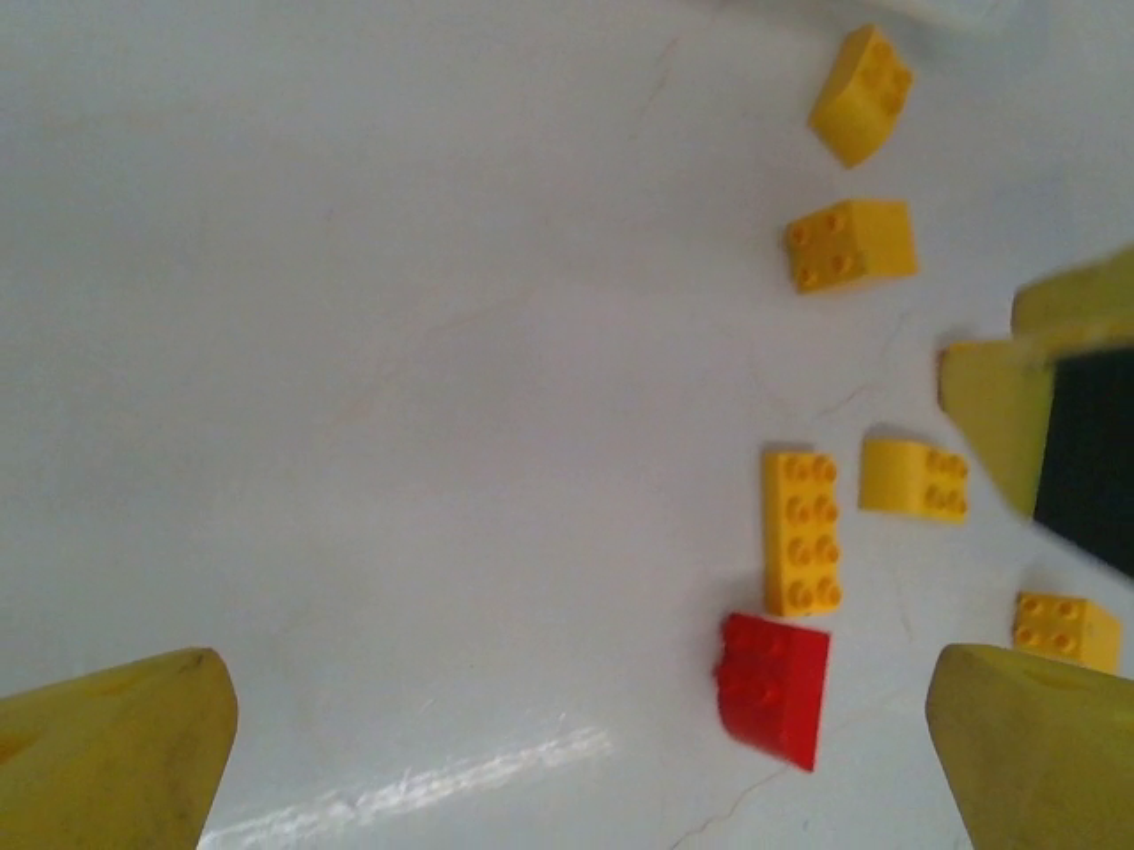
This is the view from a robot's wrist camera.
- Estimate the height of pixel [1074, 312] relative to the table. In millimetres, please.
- 111 mm
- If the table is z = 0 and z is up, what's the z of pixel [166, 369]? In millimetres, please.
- 0 mm
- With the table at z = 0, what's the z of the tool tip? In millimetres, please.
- 116 mm
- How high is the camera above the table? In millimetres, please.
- 198 mm
